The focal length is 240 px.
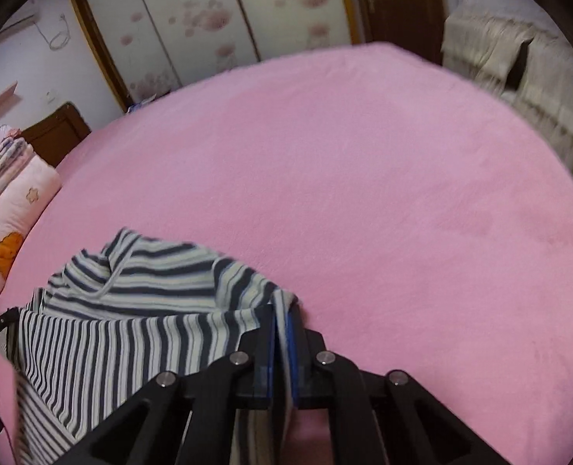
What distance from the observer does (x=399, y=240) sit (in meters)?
0.158

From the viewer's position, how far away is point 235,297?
142 mm

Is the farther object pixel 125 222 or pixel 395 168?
pixel 125 222

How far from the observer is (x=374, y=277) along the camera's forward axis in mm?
146

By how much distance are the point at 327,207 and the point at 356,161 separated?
2.83 inches

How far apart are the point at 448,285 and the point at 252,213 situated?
170 mm

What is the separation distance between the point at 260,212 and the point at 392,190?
119mm

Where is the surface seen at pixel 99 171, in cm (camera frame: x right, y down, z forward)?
(-55.7, -19.7, 53.6)

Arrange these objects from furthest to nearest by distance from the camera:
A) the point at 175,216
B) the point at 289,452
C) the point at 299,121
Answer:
the point at 299,121, the point at 175,216, the point at 289,452

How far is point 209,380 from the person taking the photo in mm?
62

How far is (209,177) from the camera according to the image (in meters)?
0.281

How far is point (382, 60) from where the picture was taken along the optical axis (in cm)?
55.7

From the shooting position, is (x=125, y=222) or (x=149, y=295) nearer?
(x=149, y=295)

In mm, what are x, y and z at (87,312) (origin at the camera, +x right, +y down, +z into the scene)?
(-211, 81, 175)

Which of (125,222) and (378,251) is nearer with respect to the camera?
(378,251)

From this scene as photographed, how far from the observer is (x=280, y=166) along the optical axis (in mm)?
255

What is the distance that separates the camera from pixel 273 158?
272 mm

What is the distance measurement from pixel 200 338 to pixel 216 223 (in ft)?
0.375

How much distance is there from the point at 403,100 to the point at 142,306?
1.456 feet

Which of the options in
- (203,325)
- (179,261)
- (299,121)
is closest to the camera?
(203,325)

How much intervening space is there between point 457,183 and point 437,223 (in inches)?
2.38

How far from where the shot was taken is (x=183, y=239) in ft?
0.708

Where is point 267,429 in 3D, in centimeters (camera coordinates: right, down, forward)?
(-0.9, 9.8, 8.8)
